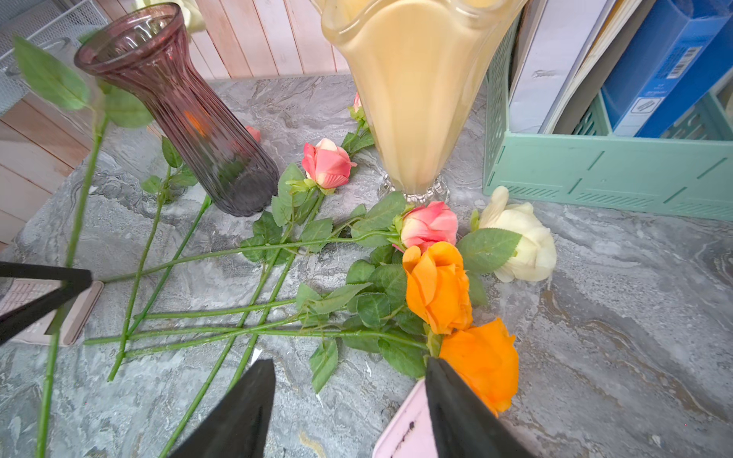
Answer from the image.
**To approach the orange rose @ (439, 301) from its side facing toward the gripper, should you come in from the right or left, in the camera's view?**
left

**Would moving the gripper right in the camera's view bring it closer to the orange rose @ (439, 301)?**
yes

